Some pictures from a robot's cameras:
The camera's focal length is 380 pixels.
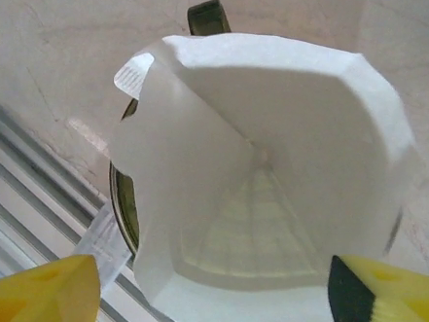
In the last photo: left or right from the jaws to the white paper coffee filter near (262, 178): Right
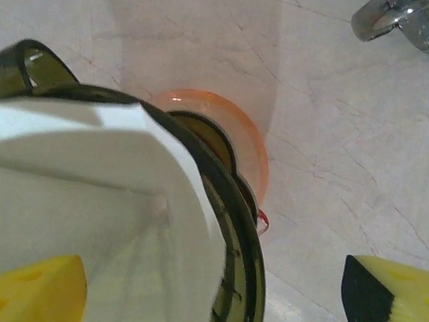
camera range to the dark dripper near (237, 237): 0.096 m
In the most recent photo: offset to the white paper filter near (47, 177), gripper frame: 0.055 m left, 0.004 m up and 0.037 m forward
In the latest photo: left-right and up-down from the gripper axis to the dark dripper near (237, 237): 0.006 m right and 0.006 m up
